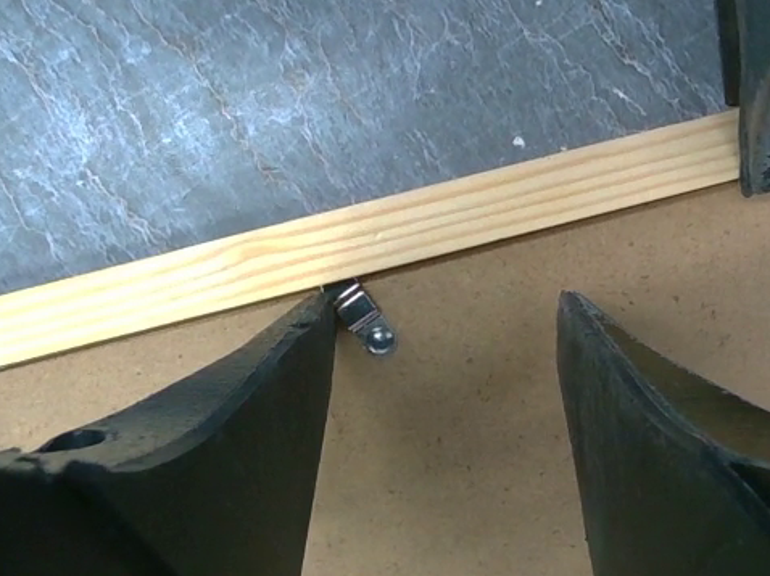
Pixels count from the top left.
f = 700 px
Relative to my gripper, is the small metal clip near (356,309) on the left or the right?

left

